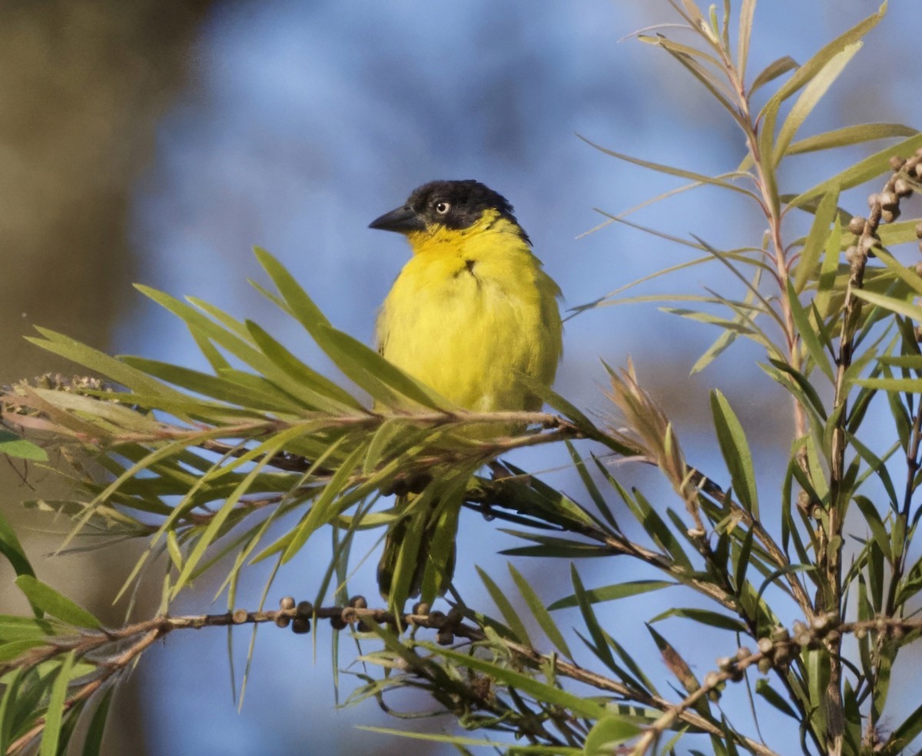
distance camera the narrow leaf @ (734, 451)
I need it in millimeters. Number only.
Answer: 504
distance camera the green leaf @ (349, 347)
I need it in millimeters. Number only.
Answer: 465
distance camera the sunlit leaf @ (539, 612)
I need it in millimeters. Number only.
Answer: 500
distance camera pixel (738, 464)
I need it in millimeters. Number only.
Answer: 504
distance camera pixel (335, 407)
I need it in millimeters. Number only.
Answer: 500
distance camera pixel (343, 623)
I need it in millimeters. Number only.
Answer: 504
